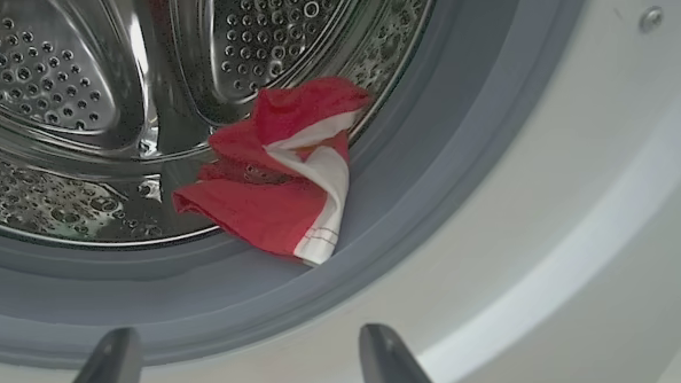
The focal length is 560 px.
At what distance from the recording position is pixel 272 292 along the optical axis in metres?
0.242

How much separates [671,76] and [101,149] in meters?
0.428

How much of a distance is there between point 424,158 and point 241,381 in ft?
0.423

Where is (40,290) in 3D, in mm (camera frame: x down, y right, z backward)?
(39, -119, -207)

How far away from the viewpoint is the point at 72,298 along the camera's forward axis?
21.4 centimetres

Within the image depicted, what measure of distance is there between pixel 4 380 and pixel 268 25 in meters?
0.364

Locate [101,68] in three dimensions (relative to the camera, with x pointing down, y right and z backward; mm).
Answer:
(-106, -201, -471)

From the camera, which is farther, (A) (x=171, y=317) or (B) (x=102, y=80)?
(B) (x=102, y=80)

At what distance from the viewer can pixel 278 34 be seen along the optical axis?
50.0 centimetres

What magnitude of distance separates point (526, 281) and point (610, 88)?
8.3 centimetres

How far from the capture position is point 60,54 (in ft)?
1.491

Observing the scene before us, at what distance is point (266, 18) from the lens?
493 mm

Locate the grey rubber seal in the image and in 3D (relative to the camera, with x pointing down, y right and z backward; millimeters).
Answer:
(423, 220), at (13, 34, -244)

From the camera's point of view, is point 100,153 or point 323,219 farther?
point 100,153

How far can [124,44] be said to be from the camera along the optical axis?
0.469m

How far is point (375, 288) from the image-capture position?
25.5 cm

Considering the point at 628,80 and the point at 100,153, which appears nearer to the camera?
the point at 628,80

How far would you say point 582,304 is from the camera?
0.924ft
